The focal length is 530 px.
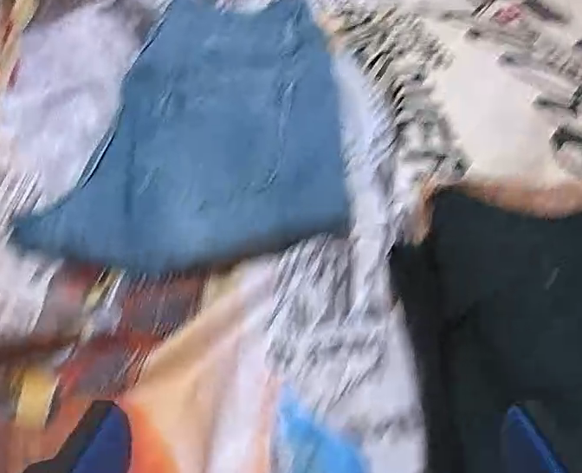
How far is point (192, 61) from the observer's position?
0.466 m

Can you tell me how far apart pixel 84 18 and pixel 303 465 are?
507mm

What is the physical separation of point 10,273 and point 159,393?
13.8 centimetres

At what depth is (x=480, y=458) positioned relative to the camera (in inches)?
7.39

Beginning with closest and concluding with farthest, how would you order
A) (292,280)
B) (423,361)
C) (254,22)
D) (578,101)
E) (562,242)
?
(423,361)
(562,242)
(292,280)
(578,101)
(254,22)

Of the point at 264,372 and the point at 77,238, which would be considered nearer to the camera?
the point at 264,372

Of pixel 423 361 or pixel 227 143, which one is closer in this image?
pixel 423 361

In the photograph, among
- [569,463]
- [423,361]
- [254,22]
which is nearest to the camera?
[569,463]

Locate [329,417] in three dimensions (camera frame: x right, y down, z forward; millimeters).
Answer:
(18, 84, 237)

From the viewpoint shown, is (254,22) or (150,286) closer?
(150,286)

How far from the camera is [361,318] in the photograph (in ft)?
0.967

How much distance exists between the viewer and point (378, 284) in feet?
1.008

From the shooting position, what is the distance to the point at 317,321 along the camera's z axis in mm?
299

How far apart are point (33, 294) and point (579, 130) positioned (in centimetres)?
41.7

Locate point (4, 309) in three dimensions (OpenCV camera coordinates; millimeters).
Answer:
(-186, 45, 308)

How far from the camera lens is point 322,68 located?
0.432 metres

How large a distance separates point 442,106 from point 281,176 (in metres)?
0.128

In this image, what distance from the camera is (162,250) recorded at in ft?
1.176

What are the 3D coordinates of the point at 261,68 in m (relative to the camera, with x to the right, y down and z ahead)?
(-0.027, -0.149, 0.459)

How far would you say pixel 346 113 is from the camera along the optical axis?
41.0 centimetres

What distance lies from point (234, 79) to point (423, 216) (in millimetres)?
226

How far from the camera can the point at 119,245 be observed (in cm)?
36.0

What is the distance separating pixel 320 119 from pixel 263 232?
10.9cm
